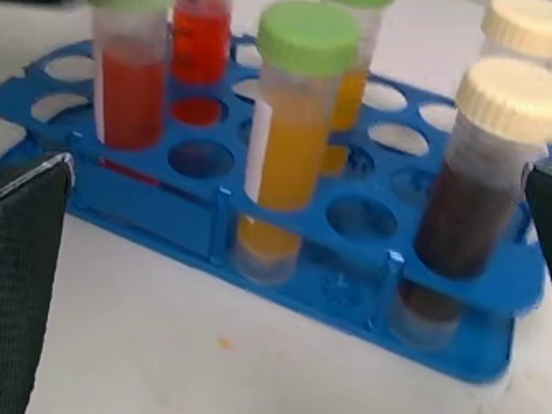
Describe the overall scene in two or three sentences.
A blue plastic rack stands on a pale surface, holding several clear tubes of coloured liquid. Some tubes have green caps and others have cream caps, and the liquids are red, orange and dark brown. Dark gripper fingers show at the left and right edges of the view.
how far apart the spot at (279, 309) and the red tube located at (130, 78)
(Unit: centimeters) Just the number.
11.3
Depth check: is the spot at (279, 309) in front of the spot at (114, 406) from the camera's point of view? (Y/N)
N
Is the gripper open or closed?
Open
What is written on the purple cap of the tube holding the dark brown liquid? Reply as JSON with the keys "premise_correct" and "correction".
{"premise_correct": false, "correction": "The cap on the tube of dark brown liquid is cream, not purple, and no writing can be seen on it."}
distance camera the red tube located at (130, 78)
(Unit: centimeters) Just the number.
25.1
